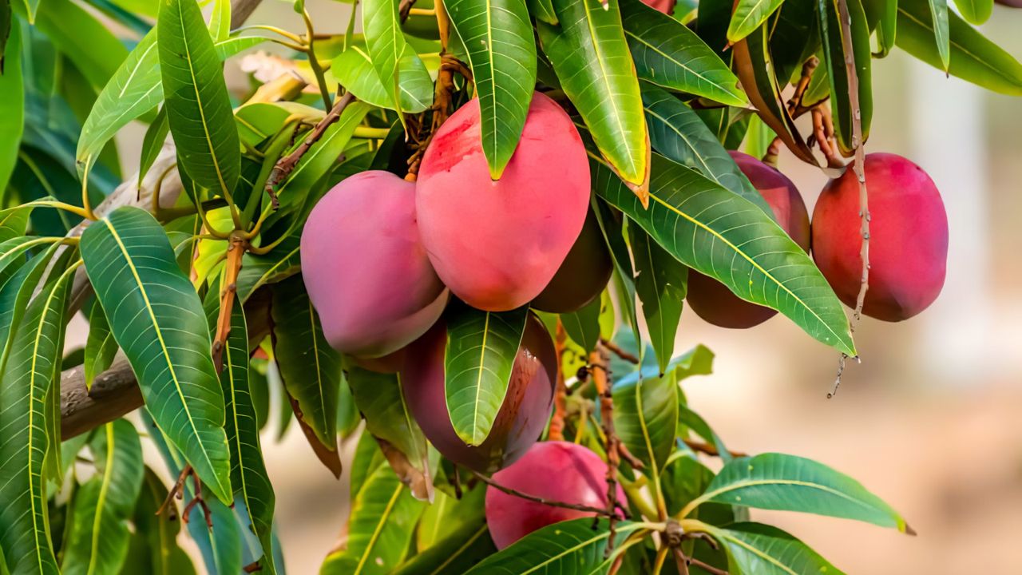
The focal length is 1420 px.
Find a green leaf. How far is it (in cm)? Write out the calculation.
Pixel: (160, 335)
Edges: (112, 213), (228, 501)
Size in the image = sqrt((228 - 112)**2 + (501 - 213)**2) = 310 px
Real size ~ 14.8 cm
Distance from the camera = focal length * real size / size in the image = 1420 * 14.8 / 310 = 67.8 cm
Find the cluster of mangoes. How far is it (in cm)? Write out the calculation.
Pixel: (557, 267)
Edges: (317, 308), (945, 236)
Size in the image = sqrt((945 - 317)**2 + (308 - 236)**2) = 632 px
Real size ~ 31.8 cm
Distance from the camera = focal length * real size / size in the image = 1420 * 31.8 / 632 = 71.4 cm
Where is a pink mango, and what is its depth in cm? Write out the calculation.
Pixel: (504, 210)
Edges: (467, 302), (543, 95)
Size in the image = sqrt((543 - 467)**2 + (302 - 95)**2) = 221 px
Real size ~ 10.3 cm
Distance from the camera = focal length * real size / size in the image = 1420 * 10.3 / 221 = 66.2 cm
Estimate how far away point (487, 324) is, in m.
0.723
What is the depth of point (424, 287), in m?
0.706
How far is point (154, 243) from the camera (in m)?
0.704
